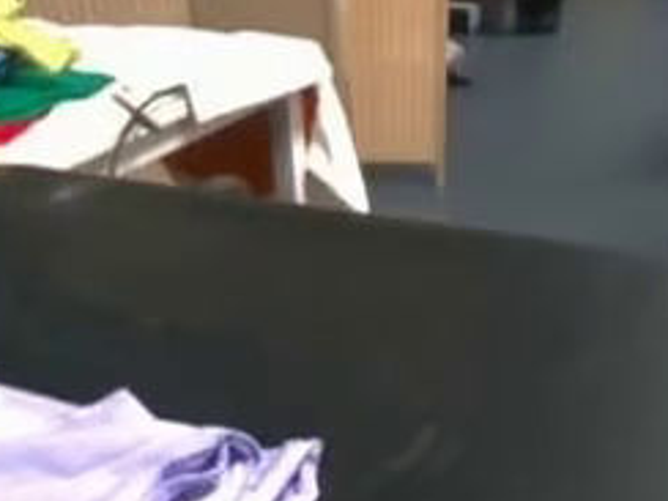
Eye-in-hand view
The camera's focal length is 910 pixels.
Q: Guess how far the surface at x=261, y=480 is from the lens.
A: Seen from the camera, the surface at x=261, y=480 lies at a depth of 40.2 cm.
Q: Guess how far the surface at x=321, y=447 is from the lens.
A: Seen from the camera, the surface at x=321, y=447 lies at a depth of 42.4 cm.
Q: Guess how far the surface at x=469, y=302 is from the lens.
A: Seen from the camera, the surface at x=469, y=302 lies at a depth of 59.6 cm.
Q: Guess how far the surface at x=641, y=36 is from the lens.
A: Seen from the camera, the surface at x=641, y=36 lies at a depth of 477.4 cm.
